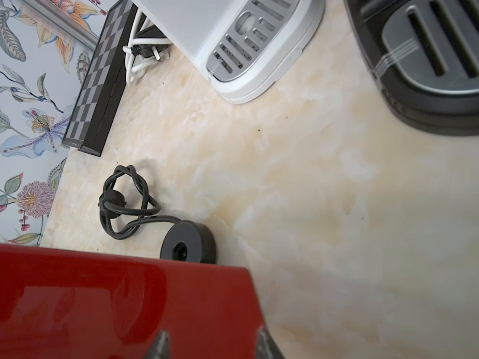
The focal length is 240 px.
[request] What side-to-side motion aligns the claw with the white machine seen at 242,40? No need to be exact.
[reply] Right 27 mm.
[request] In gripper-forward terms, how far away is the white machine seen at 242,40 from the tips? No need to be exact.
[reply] 204 mm.
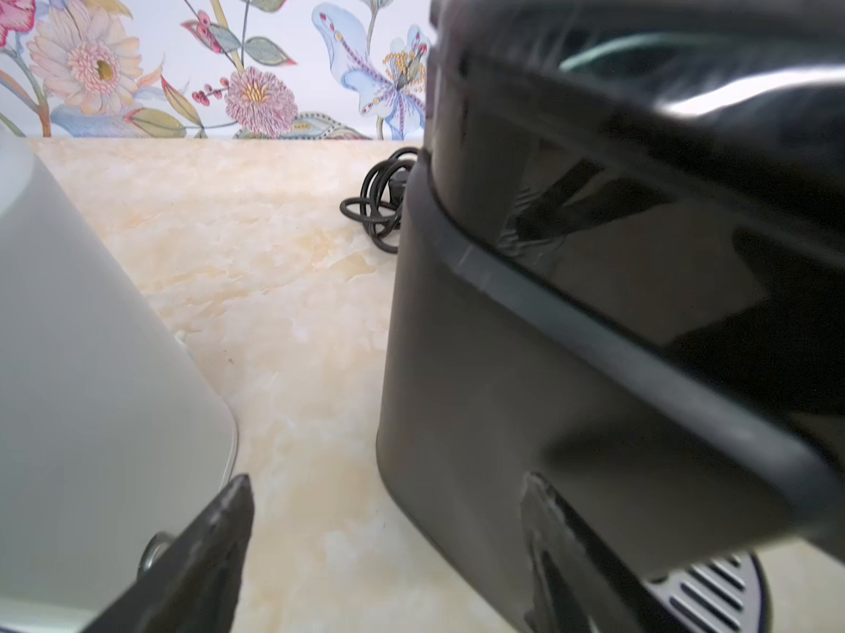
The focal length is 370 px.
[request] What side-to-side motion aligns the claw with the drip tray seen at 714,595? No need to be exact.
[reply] Right 168 mm.
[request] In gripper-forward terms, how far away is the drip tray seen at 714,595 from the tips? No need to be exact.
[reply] 43 mm.
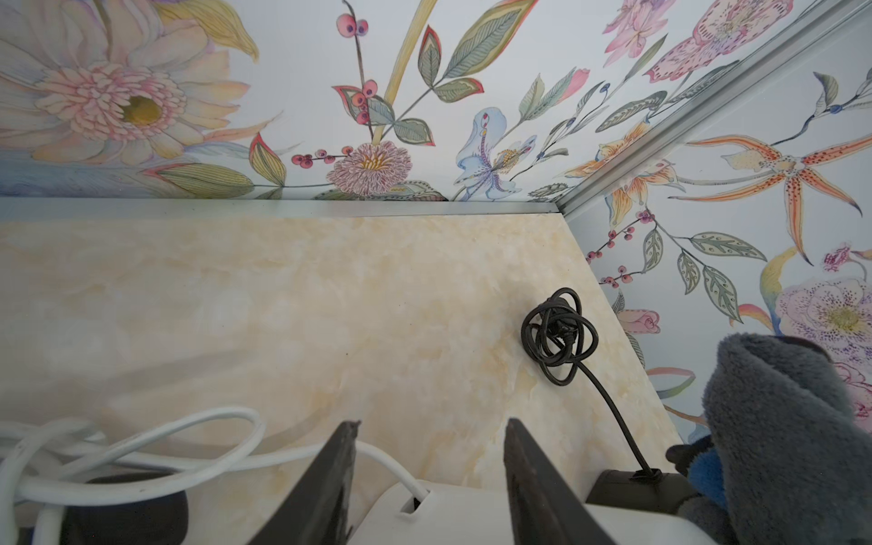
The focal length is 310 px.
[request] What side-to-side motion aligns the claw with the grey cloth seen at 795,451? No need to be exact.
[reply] Right 126 mm.
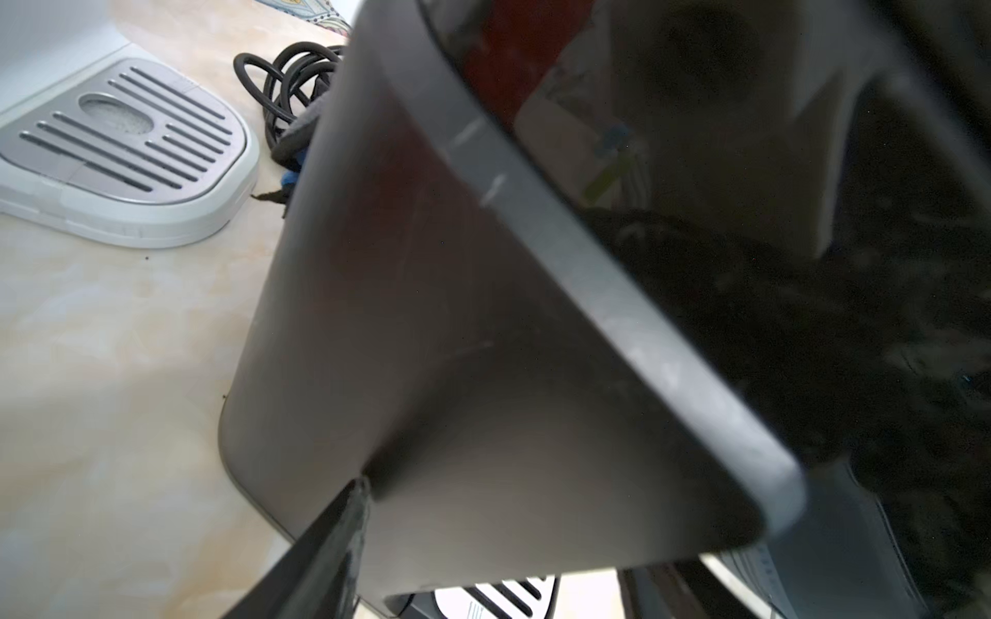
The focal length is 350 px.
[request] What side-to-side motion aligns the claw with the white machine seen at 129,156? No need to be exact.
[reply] Left 182 mm.
